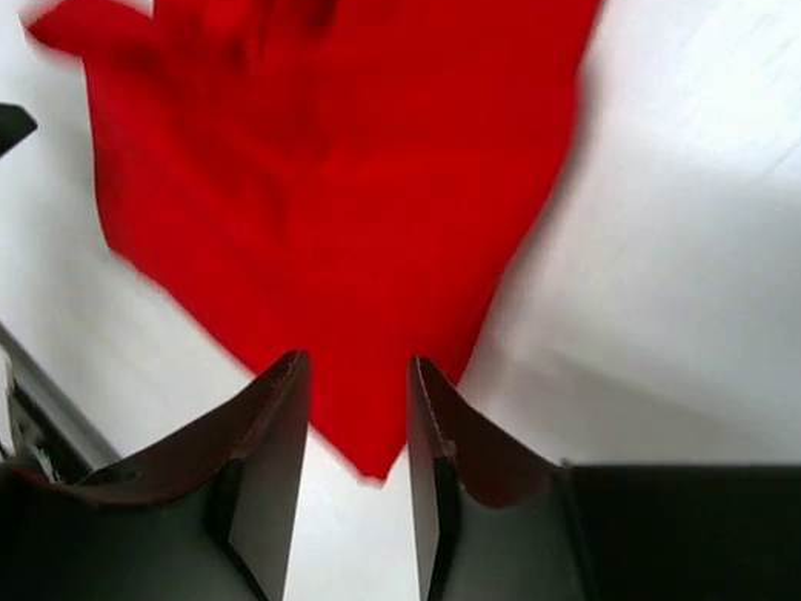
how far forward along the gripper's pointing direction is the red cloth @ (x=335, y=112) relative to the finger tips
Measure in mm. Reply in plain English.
The approach depth from the fingertips to the red cloth @ (x=335, y=112) is about 123 millimetres.
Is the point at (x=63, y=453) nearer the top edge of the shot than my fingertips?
No.
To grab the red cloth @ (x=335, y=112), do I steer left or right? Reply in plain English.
With the gripper as reference, the red cloth @ (x=335, y=112) sits to the left.
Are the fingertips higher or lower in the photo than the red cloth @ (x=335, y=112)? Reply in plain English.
The fingertips are lower in the photo.
